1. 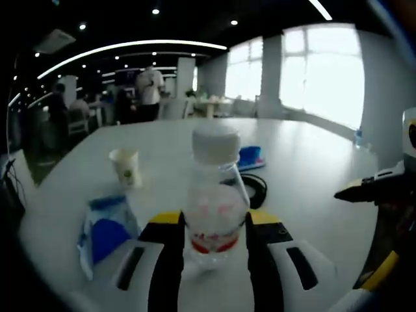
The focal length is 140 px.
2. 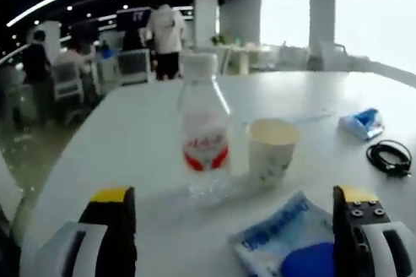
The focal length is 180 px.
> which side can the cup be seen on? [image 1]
Left.
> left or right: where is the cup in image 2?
Right.
